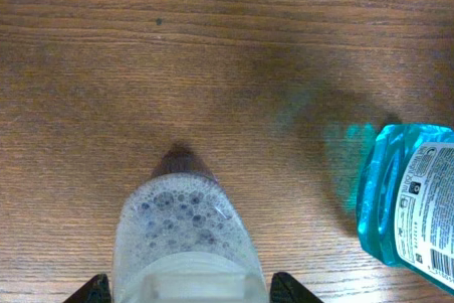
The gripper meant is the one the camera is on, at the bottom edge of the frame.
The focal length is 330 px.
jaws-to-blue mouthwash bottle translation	Right by 10.2 centimeters / up by 0.3 centimeters / forward by 4.8 centimeters.
